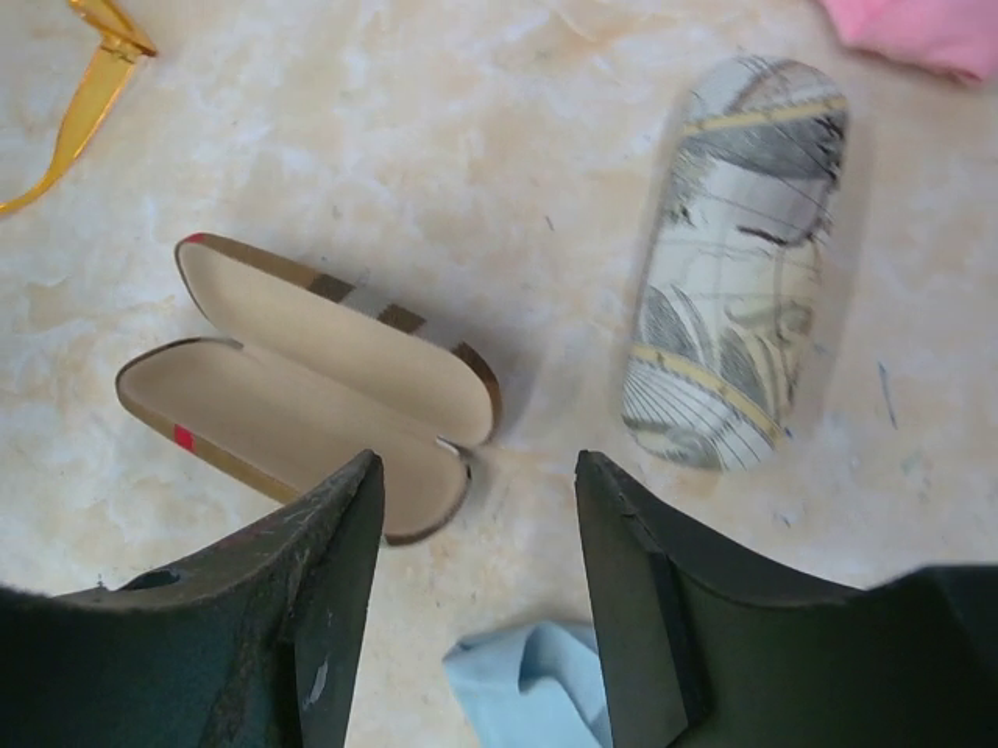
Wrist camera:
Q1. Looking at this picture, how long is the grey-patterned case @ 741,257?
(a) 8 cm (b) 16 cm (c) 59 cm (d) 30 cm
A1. (b)

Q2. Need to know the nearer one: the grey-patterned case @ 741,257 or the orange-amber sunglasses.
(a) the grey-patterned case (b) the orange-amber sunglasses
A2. (a)

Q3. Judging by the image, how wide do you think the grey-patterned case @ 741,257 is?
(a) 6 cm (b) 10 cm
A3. (a)

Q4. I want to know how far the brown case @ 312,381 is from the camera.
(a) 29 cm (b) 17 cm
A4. (a)

